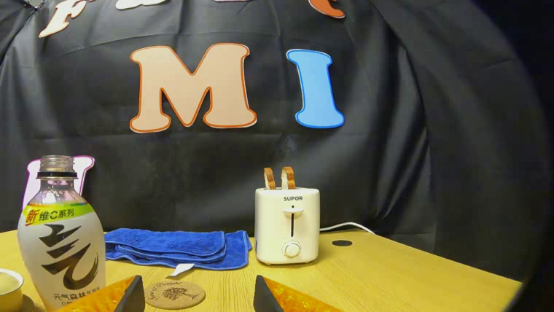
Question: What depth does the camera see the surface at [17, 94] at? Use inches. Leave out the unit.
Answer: 17.2

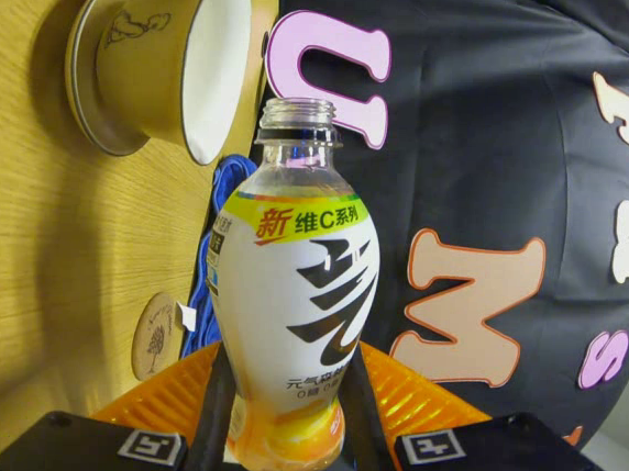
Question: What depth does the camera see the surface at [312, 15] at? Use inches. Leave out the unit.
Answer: 23.2

